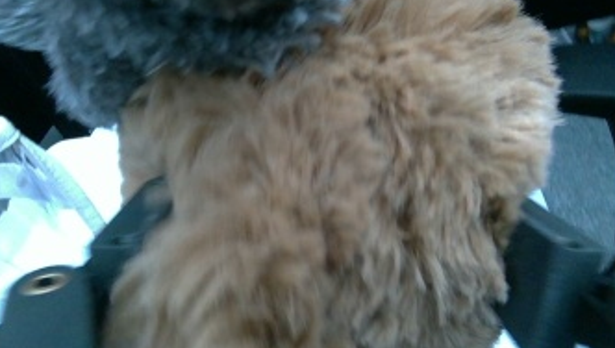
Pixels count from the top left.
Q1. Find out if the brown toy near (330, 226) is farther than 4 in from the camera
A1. no

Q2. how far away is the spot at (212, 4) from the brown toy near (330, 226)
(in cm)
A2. 4.3 cm

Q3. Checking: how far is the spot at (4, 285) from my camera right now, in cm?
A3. 37.4 cm

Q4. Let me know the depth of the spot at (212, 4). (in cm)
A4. 6.8 cm

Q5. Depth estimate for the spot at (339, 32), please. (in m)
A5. 0.075 m

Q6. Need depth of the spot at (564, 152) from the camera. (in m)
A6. 1.177 m

